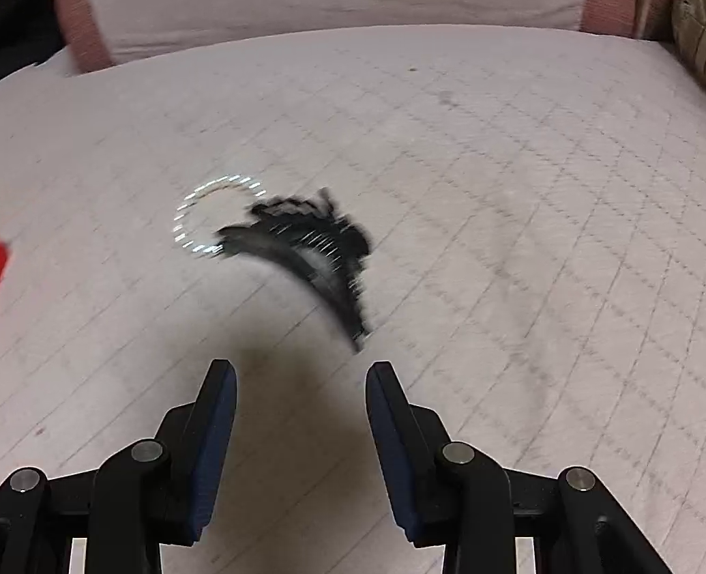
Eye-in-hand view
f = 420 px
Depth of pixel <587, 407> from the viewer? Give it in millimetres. about 190 millimetres
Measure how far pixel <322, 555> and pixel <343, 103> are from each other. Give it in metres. about 0.317 metres
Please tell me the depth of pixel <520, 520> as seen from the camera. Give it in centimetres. about 7.0 centimetres
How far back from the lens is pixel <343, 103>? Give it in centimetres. about 32.3 centimetres
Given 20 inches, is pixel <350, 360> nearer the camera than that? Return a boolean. true
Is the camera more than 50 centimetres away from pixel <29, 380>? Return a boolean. false
